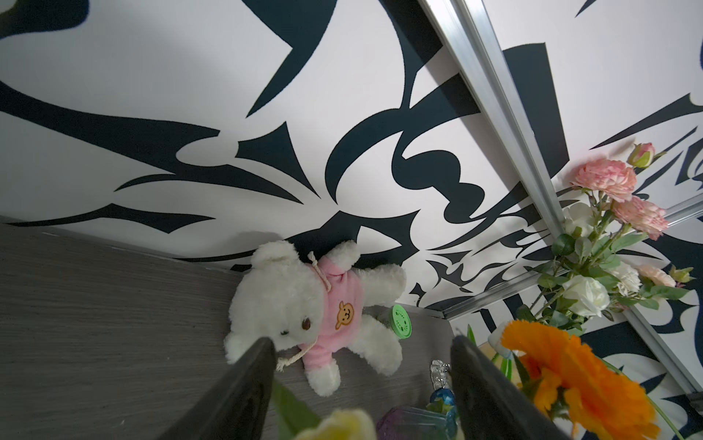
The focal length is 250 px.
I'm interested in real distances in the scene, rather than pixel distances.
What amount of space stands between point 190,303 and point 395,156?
313 millimetres

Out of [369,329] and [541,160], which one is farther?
[369,329]

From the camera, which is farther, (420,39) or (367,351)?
(367,351)

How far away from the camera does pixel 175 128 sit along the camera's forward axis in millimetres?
221

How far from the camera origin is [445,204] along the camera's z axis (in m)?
0.408

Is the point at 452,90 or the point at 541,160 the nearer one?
the point at 452,90

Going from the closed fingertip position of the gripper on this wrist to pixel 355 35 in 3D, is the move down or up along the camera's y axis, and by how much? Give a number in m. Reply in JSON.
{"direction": "up", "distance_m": 0.181}

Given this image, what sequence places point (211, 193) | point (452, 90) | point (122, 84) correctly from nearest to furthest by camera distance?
point (122, 84) → point (452, 90) → point (211, 193)

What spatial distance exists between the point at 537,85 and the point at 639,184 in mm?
439

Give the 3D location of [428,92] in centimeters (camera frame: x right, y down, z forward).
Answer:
(7.2, -11.4, 25.1)

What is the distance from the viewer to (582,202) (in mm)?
444

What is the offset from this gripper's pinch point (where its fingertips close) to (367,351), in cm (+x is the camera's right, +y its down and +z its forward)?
(1.6, 17.3, 32.5)

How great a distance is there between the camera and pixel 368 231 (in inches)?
16.36

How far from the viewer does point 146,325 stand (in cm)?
27.1

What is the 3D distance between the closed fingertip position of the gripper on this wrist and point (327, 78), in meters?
0.202

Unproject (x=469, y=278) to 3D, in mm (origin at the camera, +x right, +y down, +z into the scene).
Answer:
(321, 178, 705)

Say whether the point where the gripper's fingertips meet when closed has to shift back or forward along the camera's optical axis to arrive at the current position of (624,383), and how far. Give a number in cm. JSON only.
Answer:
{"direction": "forward", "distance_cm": 2.2}

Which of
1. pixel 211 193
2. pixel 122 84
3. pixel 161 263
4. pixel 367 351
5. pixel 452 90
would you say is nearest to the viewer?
pixel 122 84

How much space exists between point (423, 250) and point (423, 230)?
0.075 meters

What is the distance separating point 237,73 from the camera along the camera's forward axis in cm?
19.9

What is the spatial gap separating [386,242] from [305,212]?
0.176 meters

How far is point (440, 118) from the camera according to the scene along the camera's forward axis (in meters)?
0.278

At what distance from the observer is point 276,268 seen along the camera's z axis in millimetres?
319

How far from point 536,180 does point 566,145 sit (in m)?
0.069

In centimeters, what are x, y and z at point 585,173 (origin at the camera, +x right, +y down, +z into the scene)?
(36.1, -5.7, 38.9)

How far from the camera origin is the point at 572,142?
1.167 ft

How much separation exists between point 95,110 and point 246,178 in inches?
4.92
